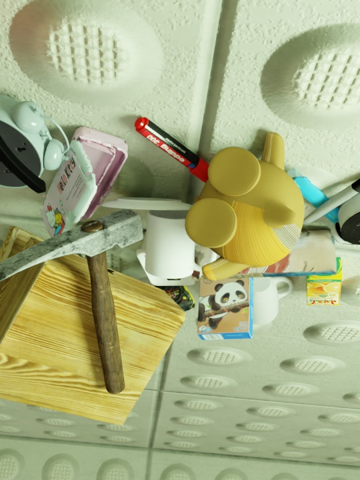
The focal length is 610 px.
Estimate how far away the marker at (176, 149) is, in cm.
79.4
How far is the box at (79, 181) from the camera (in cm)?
84.0
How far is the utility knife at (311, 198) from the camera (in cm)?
87.1
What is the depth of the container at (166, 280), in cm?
102.9
